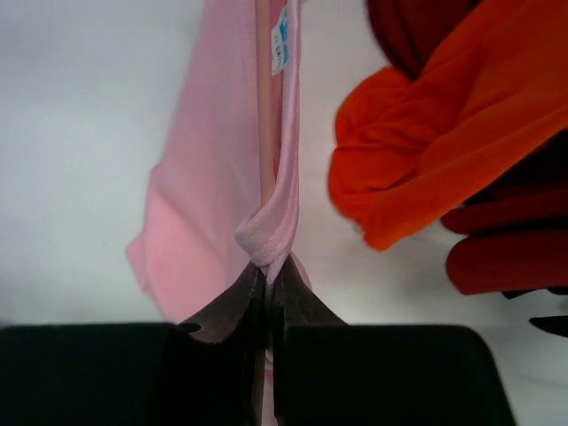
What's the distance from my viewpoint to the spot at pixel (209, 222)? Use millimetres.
~448 millimetres.

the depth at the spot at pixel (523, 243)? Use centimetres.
~24.9 centimetres.

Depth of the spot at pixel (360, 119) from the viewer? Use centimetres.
~43.5 centimetres.

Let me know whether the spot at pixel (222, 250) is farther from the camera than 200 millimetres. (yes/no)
Yes.

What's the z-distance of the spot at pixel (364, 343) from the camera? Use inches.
~1.3 inches.

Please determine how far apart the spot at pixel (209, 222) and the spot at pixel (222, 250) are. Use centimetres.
~4.0 centimetres.

